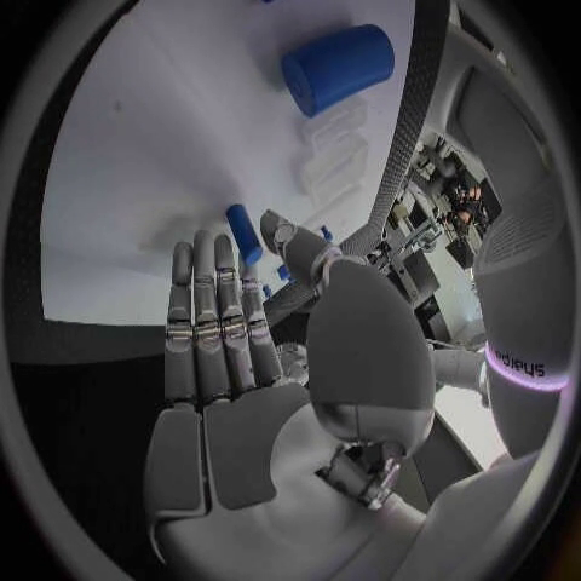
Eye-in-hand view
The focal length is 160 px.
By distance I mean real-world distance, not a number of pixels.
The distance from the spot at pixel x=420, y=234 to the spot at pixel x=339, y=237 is 50.3 inches.
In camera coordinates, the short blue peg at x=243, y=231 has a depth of 4.4 inches.
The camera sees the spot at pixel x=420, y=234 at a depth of 41.9 inches.
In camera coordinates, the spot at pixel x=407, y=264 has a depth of 42.8 inches.
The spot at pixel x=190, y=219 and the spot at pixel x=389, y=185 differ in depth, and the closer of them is the spot at pixel x=190, y=219.
